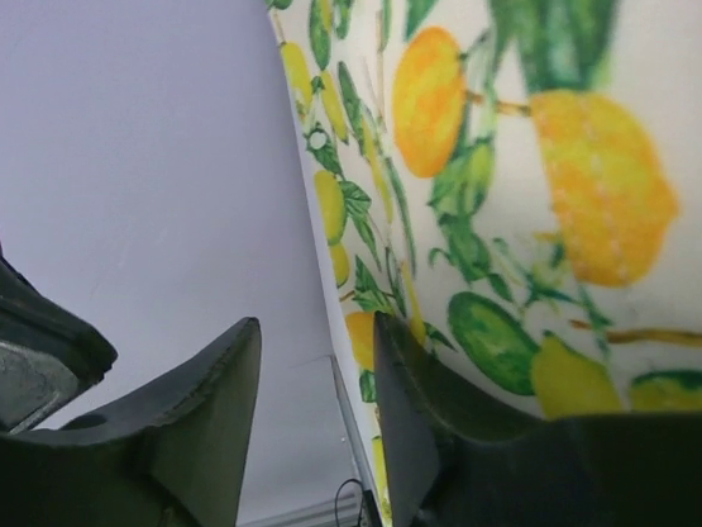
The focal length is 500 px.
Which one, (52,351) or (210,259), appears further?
(210,259)

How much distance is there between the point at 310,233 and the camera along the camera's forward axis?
1.934 ft

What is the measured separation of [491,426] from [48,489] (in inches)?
2.12

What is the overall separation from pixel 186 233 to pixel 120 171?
0.09 m

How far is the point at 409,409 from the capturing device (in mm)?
81

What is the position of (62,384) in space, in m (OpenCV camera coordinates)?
(-0.079, 0.033, 0.134)

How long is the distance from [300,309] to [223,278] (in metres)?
0.11

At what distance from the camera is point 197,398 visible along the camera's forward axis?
85mm

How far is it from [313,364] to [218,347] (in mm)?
578

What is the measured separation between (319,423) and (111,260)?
0.38 meters

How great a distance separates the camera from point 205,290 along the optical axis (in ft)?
1.93

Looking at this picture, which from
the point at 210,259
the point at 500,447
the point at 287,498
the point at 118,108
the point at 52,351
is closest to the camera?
the point at 500,447

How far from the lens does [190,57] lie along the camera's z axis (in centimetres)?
46.9

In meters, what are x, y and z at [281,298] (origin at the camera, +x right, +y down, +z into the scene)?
(-0.087, 0.043, 0.618)

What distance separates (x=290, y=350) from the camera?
2.160 feet

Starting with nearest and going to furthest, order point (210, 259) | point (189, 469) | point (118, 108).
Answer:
point (189, 469)
point (118, 108)
point (210, 259)

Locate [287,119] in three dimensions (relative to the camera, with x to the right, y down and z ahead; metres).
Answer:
(-0.066, -0.150, 0.518)

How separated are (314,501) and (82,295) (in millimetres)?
498

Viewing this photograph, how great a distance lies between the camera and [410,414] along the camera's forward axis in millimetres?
79

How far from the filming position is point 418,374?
0.10m

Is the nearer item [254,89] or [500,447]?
[500,447]

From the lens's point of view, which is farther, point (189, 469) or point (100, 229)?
point (100, 229)

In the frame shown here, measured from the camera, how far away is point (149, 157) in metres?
0.50
